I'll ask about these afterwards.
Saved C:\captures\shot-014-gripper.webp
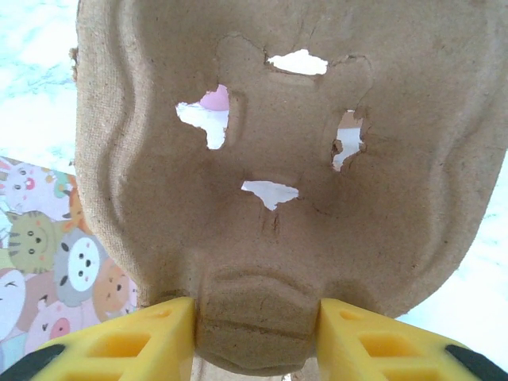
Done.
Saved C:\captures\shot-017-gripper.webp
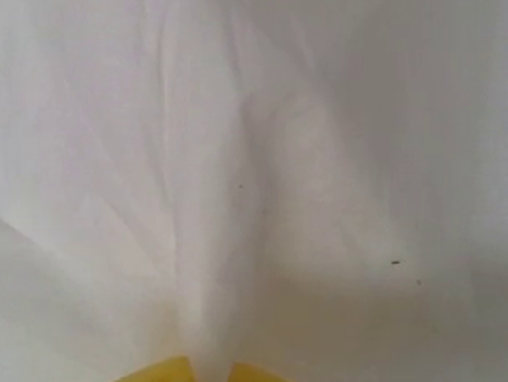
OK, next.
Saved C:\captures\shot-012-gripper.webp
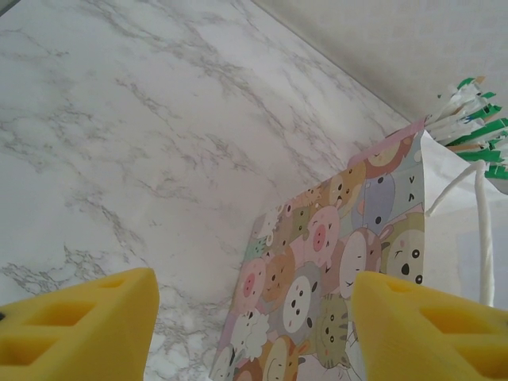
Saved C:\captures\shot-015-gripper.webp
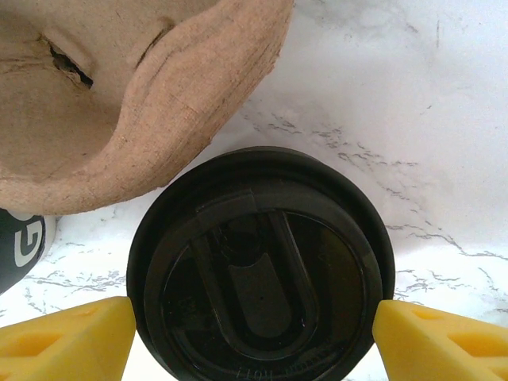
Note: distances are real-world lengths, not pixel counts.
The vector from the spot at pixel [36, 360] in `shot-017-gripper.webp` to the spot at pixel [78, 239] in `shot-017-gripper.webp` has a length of 0.021 m.
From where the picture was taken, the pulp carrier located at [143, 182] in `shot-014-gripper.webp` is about 0.083 m away.
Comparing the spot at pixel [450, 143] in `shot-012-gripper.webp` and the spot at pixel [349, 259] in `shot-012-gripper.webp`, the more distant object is the spot at pixel [450, 143] in `shot-012-gripper.webp`.
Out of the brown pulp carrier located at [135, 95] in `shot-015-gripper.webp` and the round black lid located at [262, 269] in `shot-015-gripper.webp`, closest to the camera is the brown pulp carrier.
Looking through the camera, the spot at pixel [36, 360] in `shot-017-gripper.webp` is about 0.107 m away.
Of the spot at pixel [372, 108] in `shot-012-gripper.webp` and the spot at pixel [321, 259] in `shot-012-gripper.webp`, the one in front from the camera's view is the spot at pixel [321, 259] in `shot-012-gripper.webp`.
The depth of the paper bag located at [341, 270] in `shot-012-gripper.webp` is 0.243 m.
